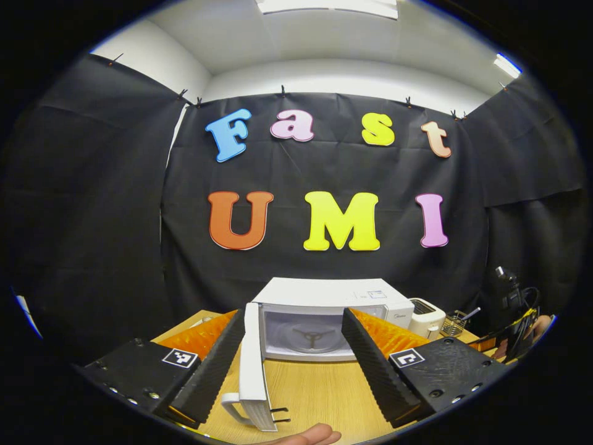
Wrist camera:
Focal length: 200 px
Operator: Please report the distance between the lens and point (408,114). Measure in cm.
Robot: 89cm
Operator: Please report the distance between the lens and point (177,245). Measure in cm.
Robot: 82cm
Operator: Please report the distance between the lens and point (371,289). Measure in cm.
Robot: 52cm
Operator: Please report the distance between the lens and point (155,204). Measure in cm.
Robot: 77cm
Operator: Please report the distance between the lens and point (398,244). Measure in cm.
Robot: 80cm
